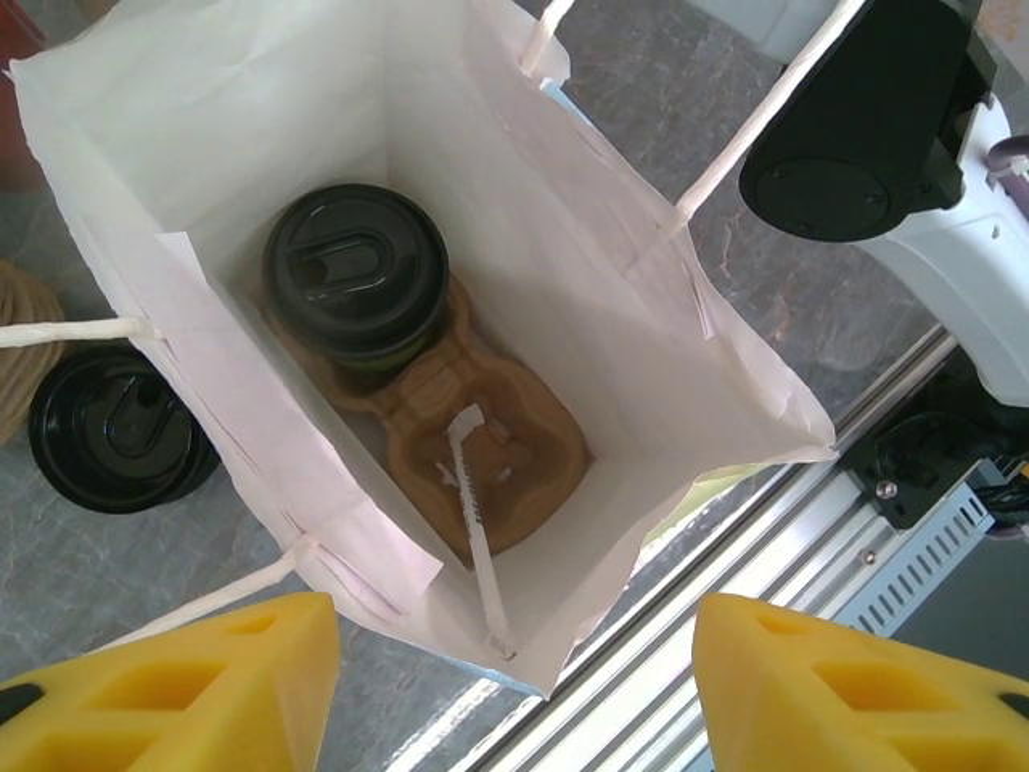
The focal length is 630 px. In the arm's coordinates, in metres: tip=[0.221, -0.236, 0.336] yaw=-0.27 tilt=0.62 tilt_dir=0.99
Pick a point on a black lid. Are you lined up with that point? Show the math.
Black lid: pixel (119, 446)
Going straight down, the gripper lands at: (416, 513)
Gap right in the image ≈ -0.163 m
Gap up in the image ≈ 0.039 m
Image right, in the arm's axes = (cos(yaw), sin(yaw)) = (cos(-0.27), sin(-0.27)) = (0.964, -0.267)
Image up, in the arm's axes = (-sin(yaw), cos(yaw)) = (0.267, 0.964)
Move = gap right × image right + gap up × image up = -0.163 × (0.964, -0.267) + 0.039 × (0.267, 0.964) = (-0.147, 0.081) m
New position = tip + move = (0.221, -0.236) + (-0.147, 0.081) = (0.074, -0.155) m
Length of the move = √((-0.147)² + 0.081²) = 0.168 m
Lined up (within 0.02 m)? 0.168 ≥ 0.02, so no
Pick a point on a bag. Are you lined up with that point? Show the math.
Bag: pixel (190, 116)
Going straight down, the gripper lands at: (416, 513)
Gap right in the image ≈ -0.085 m
Gap up in the image ≈ 0.142 m
Image right, in the arm's axes = (cos(yaw), sin(yaw)) = (cos(-0.27), sin(-0.27)) = (0.964, -0.267)
Image up, in the arm's axes = (-sin(yaw), cos(yaw)) = (0.267, 0.964)
Move = gap right × image right + gap up × image up = -0.085 × (0.964, -0.267) + 0.142 × (0.267, 0.964) = (-0.044, 0.160) m
New position = tip + move = (0.221, -0.236) + (-0.044, 0.160) = (0.177, -0.076) m
Length of the move = √((-0.044)² + 0.160²) = 0.166 m
Lined up (within 0.02 m)? 0.166 ≥ 0.02, so no
